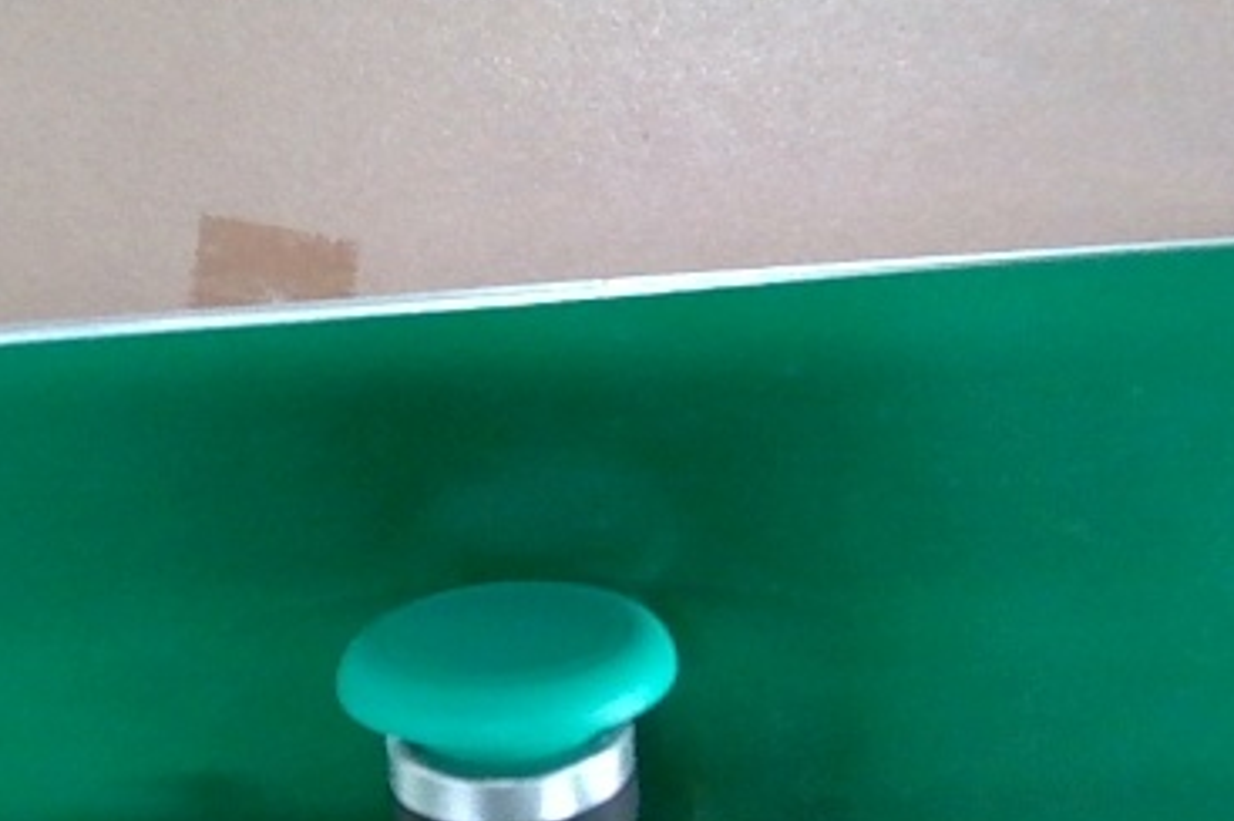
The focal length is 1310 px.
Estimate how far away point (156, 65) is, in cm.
23.1
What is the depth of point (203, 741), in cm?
17.3
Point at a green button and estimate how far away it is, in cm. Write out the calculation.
Position in the image: (509, 674)
Opposite edges: (337, 677), (674, 677)
Size in the image = 674 - 337 = 337 px
True size: about 3.9 cm
Distance = focal length * true size / size in the image = 1310 * 3.9 / 337 = 15.2 cm
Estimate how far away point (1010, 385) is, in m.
0.16
